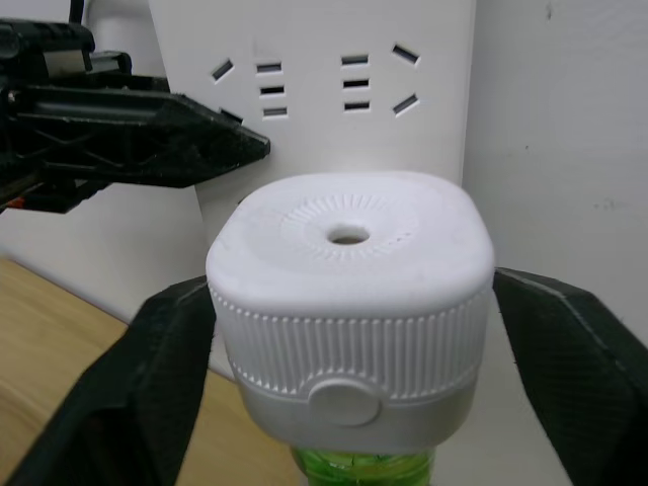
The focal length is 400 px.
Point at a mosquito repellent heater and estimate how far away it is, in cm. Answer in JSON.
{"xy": [349, 294], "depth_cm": 6.6}
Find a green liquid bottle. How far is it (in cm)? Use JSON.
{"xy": [365, 469], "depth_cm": 9.3}
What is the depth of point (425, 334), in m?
0.067
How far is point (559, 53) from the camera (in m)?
0.155
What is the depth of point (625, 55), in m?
0.148
